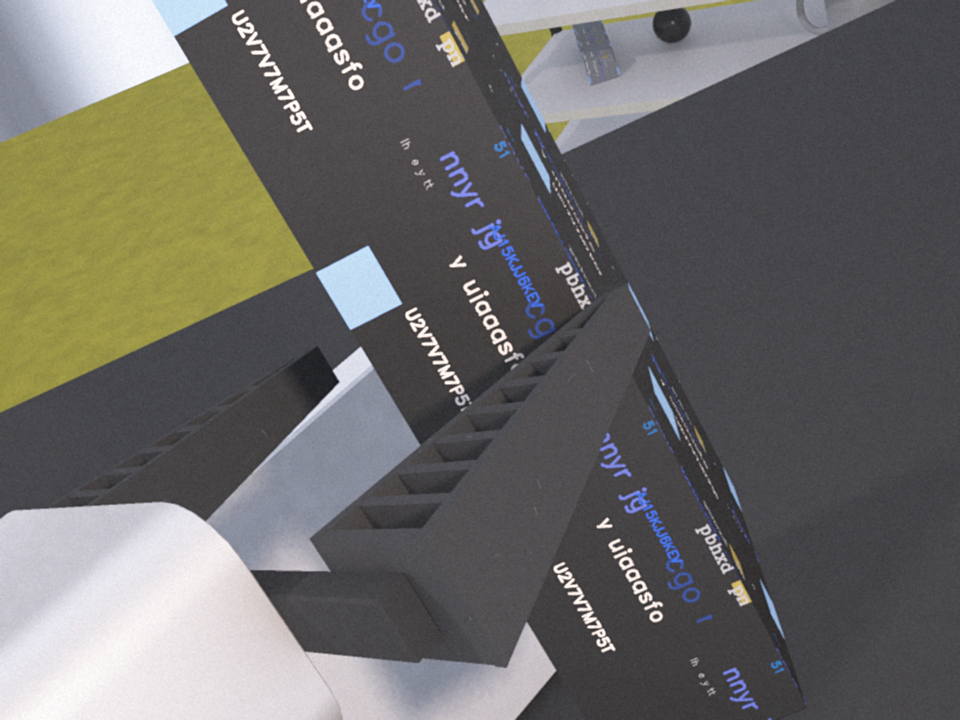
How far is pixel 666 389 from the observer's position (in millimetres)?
272

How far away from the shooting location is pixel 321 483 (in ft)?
1.32

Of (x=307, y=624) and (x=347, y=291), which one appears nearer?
(x=307, y=624)

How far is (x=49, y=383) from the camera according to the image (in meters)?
2.91

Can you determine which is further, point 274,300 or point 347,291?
point 274,300

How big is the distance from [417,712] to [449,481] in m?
0.30

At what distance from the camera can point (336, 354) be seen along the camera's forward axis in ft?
2.56

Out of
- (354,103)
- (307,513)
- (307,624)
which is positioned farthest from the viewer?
(307,513)

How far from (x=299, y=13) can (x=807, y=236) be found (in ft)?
1.87

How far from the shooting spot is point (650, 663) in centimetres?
24.1

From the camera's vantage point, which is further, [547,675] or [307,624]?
[547,675]

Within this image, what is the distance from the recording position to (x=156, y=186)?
3.77 metres

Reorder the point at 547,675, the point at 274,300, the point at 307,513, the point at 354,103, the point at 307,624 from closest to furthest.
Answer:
the point at 307,624 → the point at 354,103 → the point at 307,513 → the point at 547,675 → the point at 274,300

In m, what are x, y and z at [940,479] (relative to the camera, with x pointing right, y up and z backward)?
(0.193, -0.050, -0.537)

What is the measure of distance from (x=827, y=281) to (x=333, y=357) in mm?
292

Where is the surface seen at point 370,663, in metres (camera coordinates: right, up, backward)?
(-0.037, -0.102, -0.431)

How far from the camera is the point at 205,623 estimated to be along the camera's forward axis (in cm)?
16.9

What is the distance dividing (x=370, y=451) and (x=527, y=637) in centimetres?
12.1

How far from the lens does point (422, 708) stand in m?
0.45

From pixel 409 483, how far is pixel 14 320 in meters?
3.31

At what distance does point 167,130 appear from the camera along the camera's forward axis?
416.8cm

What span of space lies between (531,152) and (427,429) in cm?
5.4

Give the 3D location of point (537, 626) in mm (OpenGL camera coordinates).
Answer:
(11, -49, -238)
